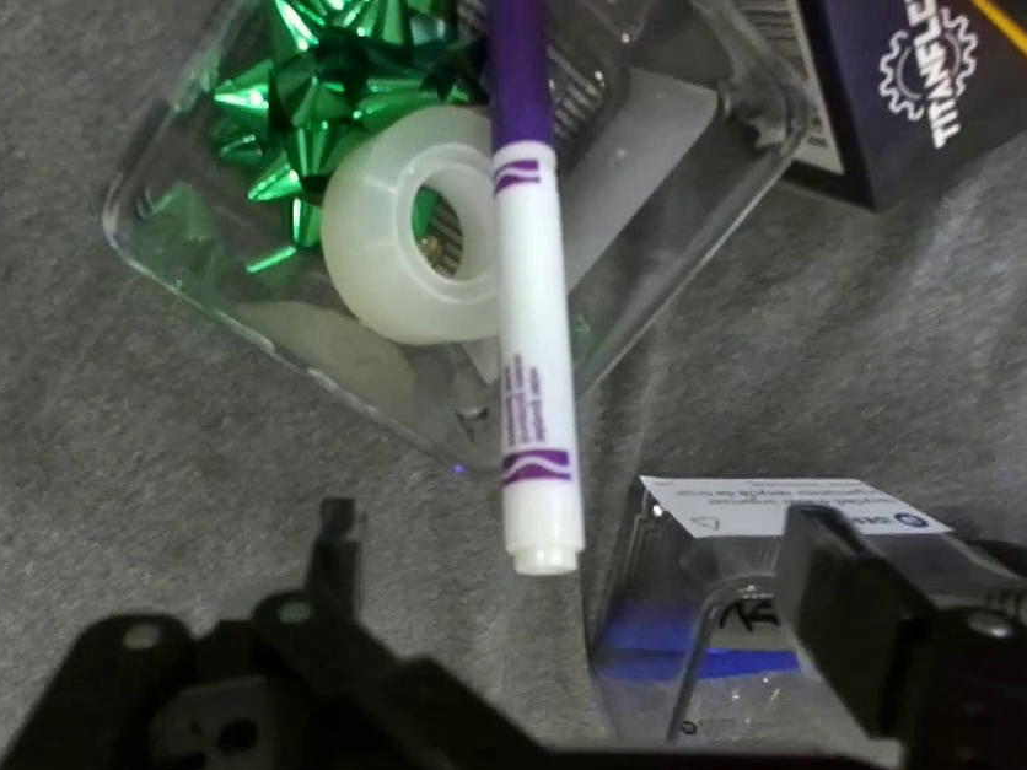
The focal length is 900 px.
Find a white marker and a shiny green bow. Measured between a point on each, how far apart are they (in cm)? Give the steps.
White marker: pixel (533, 330), depth: about 18.5 cm
Shiny green bow: pixel (307, 118), depth: about 20.9 cm
Offset across the image: about 7.2 cm
Depth offset = 20.9 - 18.5 = 2.4 cm
Total distance = sqrt(offset across the image^2 + depth offset^2) = sqrt(7.2^2 + 2.4^2) = 7.6 cm
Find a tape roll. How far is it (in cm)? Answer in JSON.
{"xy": [369, 252], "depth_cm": 20.8}
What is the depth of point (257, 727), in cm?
11.5
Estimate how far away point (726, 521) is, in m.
0.26
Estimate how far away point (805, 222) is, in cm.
26.6
